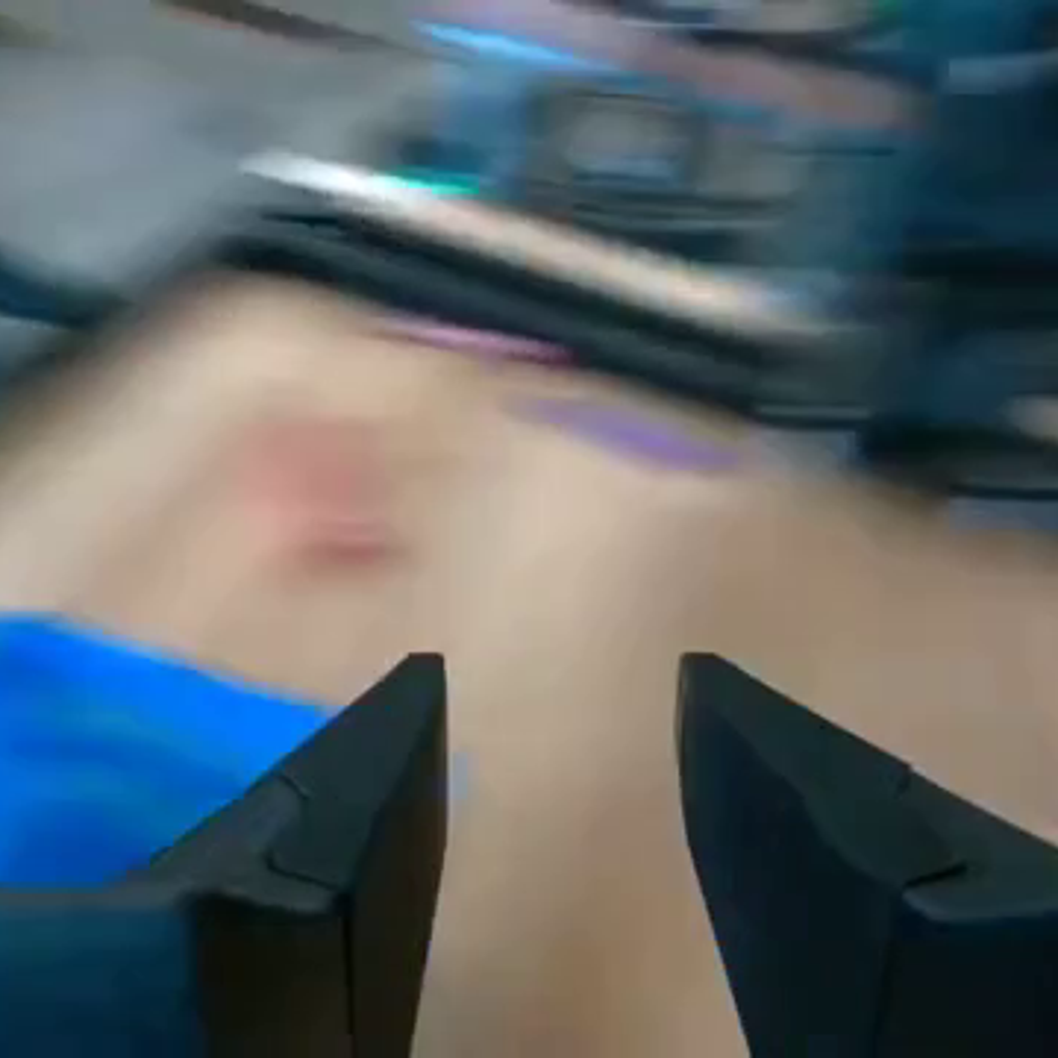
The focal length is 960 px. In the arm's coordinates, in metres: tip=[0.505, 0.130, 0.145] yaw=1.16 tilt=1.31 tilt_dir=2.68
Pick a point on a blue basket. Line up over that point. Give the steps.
Blue basket: pixel (57, 747)
Spot straight below the gripper: below the picture
Offset right in the picture ≈ -0.096 m
Offset up in the picture ≈ 0.083 m
Picture right, in the arm's axes = (cos(yaw), sin(yaw)) = (cos(1.16), sin(1.16)) = (0.399, 0.917)
Picture up, in the arm's axes = (-sin(yaw), cos(yaw)) = (-0.917, 0.399)
Move = offset right * picture right + offset up * picture up = -0.096 * (0.399, 0.917) + 0.083 * (-0.917, 0.399) = (-0.114, -0.055) m
Target = tip + move = (0.505, 0.130) + (-0.114, -0.055) = (0.391, 0.075) m
Distance to move = sqrt((-0.114)^2 + (-0.055)^2) = 0.127 m
Lined up already (within 0.02 m)? 0.127 >= 0.02, so no
